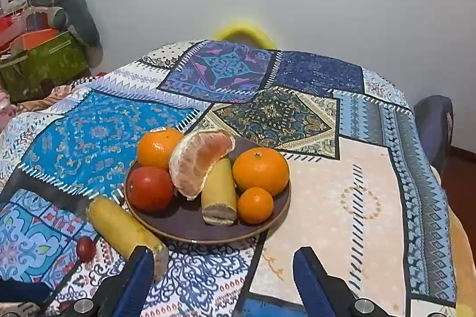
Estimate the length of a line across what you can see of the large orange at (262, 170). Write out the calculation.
True span: about 6.3 cm
Edges: (232, 165), (288, 175)
Span in the image = sqrt((288 - 232)^2 + (175 - 165)^2) = 57 px
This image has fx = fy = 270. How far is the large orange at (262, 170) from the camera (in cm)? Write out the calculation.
Depth = focal length * true span / span in the image = 270 * 6.3 / 57 = 29.8 cm
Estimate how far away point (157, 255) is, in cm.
23.8
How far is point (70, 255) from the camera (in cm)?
25.8
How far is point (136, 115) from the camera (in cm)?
47.3
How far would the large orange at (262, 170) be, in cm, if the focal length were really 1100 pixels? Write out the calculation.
Depth = focal length * true span / span in the image = 1100 * 6.3 / 57 = 121.6 cm
